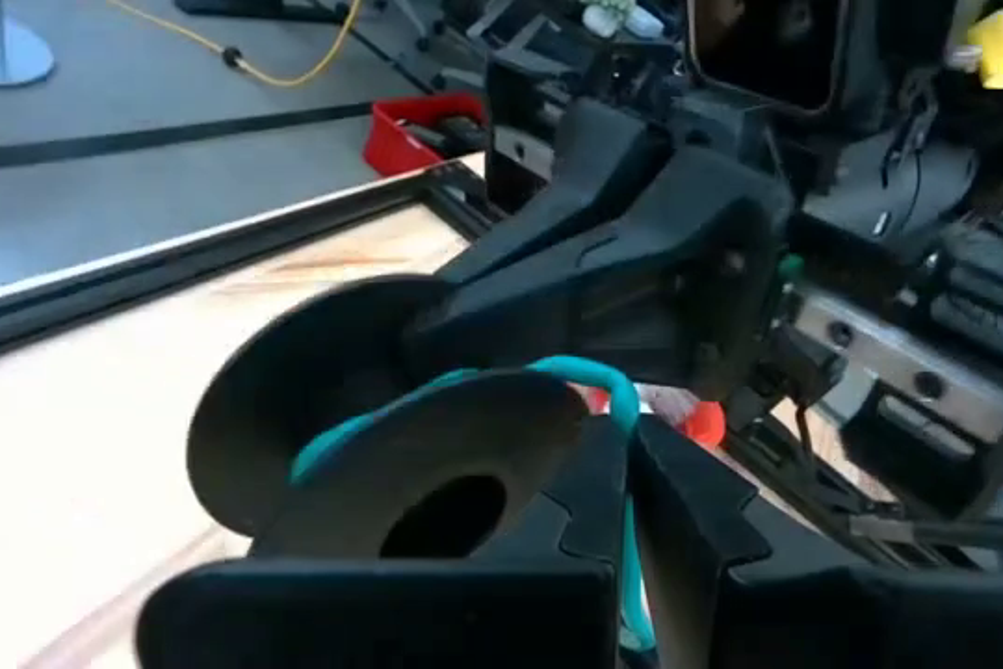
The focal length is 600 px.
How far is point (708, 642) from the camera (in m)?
0.061
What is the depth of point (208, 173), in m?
1.676
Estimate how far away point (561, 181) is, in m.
0.146
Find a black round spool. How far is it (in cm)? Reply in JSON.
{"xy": [314, 372], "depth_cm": 10.6}
